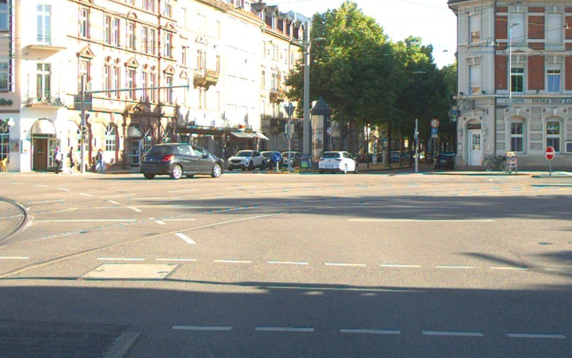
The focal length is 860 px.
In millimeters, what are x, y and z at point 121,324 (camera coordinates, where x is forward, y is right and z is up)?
(7115, -1337, -1125)

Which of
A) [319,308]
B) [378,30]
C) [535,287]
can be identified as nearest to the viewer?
[319,308]

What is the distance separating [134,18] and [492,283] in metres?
62.4

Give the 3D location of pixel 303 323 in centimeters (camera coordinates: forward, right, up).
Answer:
(732, 15, -116)

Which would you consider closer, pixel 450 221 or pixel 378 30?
pixel 450 221

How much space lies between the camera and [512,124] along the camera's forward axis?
2282 inches

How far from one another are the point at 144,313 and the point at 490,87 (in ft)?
172

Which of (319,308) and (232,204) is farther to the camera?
(232,204)

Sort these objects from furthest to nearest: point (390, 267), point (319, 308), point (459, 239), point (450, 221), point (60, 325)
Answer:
point (450, 221), point (459, 239), point (390, 267), point (319, 308), point (60, 325)

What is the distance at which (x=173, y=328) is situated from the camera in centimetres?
716

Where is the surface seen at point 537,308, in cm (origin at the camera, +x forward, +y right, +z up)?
(809, 237, -117)

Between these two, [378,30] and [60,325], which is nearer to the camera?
[60,325]

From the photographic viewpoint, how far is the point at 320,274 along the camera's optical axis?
32.0ft

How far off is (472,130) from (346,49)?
13486 millimetres

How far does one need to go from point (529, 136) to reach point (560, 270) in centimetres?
4868

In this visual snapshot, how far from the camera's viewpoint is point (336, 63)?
66.1 metres

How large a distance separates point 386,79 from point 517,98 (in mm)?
14139

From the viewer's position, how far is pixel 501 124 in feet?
188

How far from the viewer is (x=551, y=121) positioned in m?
58.0

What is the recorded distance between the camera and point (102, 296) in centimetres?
823

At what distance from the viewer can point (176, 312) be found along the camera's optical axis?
7.65m

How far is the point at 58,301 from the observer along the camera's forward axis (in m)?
7.93

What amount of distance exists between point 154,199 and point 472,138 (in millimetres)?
39949
